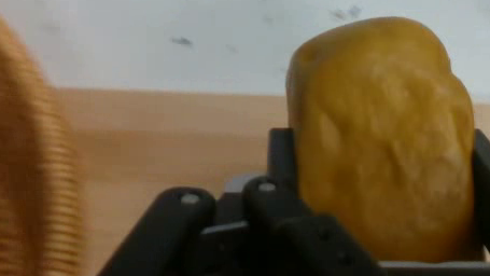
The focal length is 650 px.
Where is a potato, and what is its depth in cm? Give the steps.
Location: (383, 130)
Edge pixels: (296, 147), (473, 135)
Size in pixels = √((473 − 296)² + (147 − 135)²) = 177 px
Physical size ≈ 4.2 cm
Depth = focal length × physical size ÷ size in pixels = 650 × 4.2 ÷ 177 = 15.4 cm
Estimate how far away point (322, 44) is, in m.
0.175
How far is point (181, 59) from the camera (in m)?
0.339
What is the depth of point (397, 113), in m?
0.154
